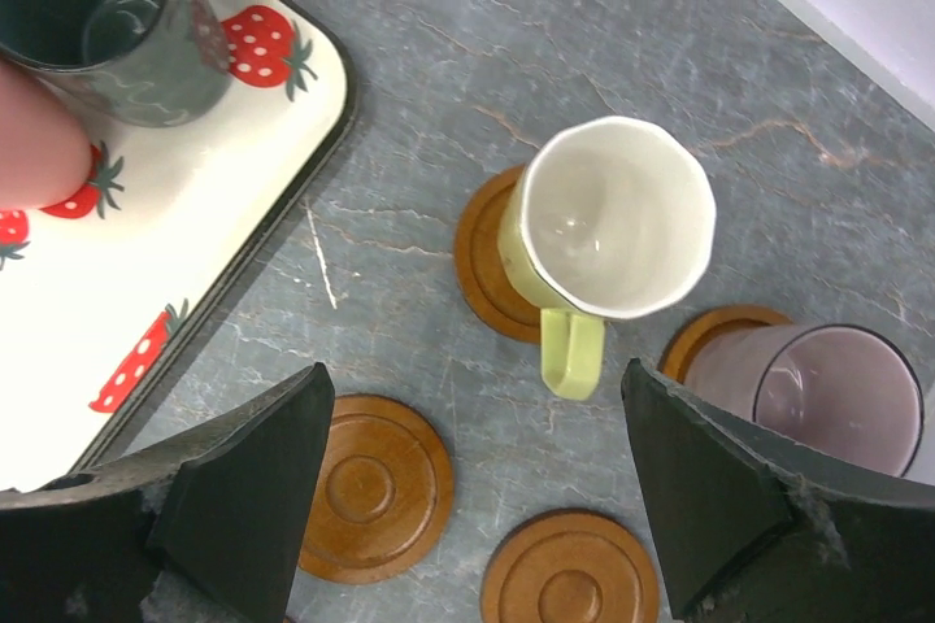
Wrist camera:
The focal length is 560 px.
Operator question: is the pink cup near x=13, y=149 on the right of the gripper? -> no
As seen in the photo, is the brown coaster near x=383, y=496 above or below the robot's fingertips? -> below
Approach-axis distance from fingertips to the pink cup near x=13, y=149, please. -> 13.2cm
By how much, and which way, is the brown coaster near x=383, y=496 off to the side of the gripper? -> 5.7cm left
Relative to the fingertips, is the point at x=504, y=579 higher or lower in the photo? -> lower
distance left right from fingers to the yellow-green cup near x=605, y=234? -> 7.2cm right
